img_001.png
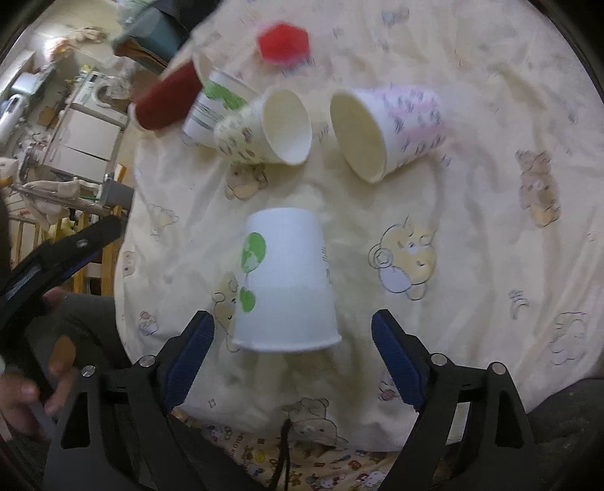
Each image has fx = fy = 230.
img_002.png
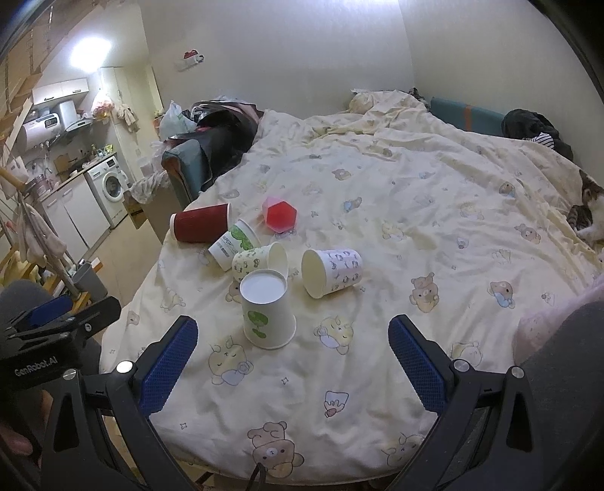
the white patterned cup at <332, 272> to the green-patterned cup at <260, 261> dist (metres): 0.105
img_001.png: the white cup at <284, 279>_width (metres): 0.054
